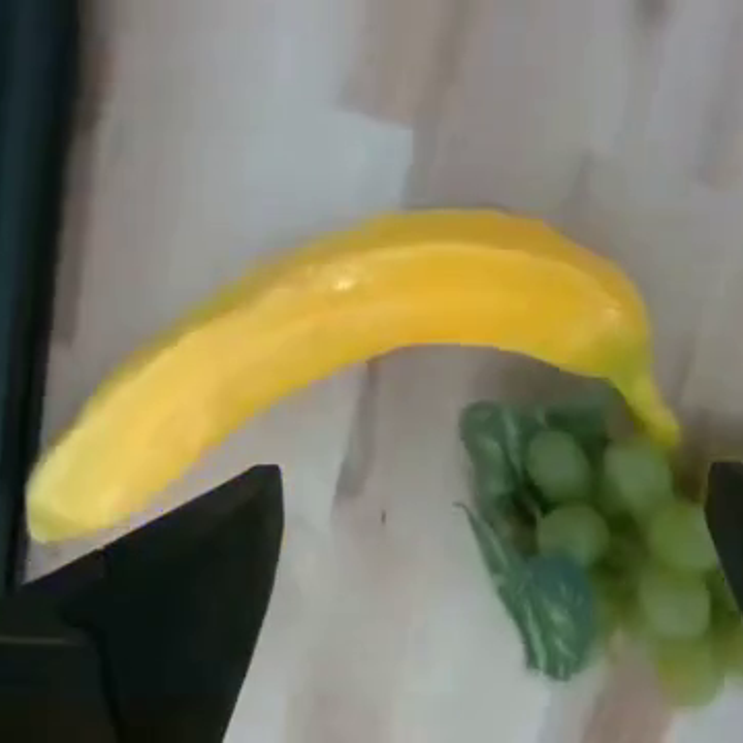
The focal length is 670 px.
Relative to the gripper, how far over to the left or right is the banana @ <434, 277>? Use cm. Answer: From here, 1.0 cm left.
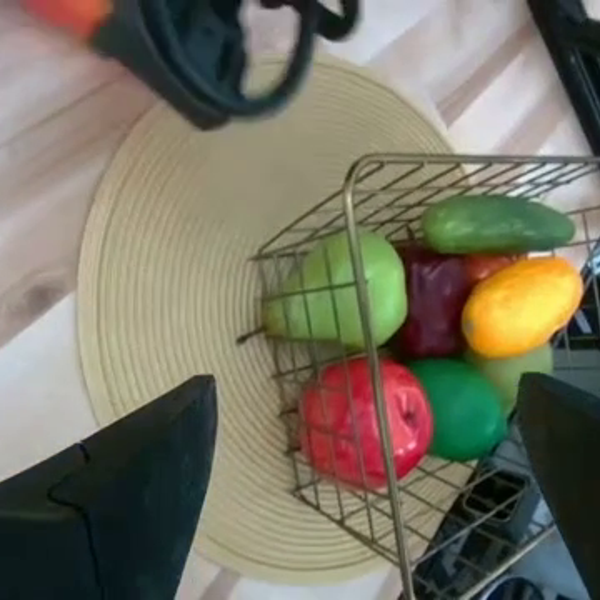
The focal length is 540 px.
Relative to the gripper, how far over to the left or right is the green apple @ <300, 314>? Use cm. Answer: From here, 2.1 cm left.
